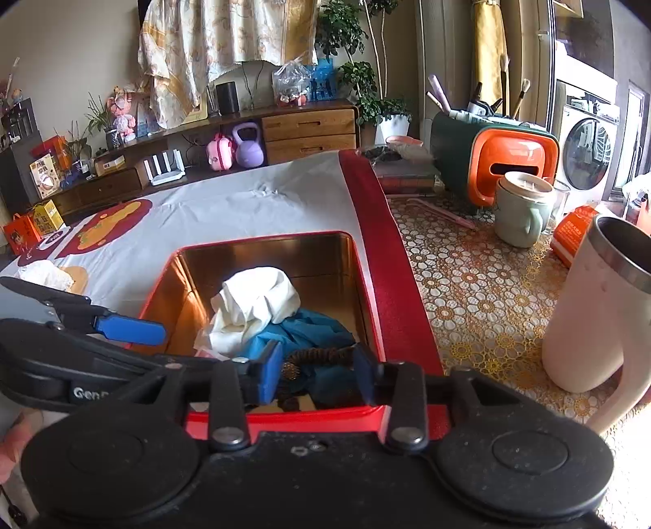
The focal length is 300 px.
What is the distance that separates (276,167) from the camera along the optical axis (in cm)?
62.0

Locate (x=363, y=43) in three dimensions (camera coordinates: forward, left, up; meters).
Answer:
(1.328, -0.250, 1.321)

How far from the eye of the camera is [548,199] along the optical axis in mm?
293

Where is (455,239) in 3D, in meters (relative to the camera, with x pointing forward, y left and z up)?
(0.378, -0.183, 0.052)

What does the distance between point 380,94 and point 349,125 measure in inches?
11.88

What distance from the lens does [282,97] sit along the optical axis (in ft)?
4.957

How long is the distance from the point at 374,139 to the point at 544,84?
3.356ft

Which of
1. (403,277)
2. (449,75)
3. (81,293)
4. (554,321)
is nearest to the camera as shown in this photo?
(554,321)

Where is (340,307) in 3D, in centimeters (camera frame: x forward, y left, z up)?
(29.8, -2.1, -2.9)

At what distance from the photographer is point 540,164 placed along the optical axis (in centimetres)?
36.0

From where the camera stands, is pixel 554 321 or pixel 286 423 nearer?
pixel 286 423

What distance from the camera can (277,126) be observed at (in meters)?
1.502

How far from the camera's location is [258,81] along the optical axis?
5.338ft

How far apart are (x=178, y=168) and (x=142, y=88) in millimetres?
643

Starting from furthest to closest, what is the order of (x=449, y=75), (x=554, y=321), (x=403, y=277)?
1. (x=449, y=75)
2. (x=403, y=277)
3. (x=554, y=321)

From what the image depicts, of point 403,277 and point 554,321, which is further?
point 403,277

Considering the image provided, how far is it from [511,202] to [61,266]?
75.0 cm

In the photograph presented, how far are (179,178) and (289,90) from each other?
0.877m

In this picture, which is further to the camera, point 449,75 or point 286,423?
point 449,75

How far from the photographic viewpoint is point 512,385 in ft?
0.676

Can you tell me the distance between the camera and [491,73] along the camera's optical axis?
3.404 ft

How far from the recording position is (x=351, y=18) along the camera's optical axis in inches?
46.71

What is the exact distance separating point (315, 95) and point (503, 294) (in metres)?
1.787
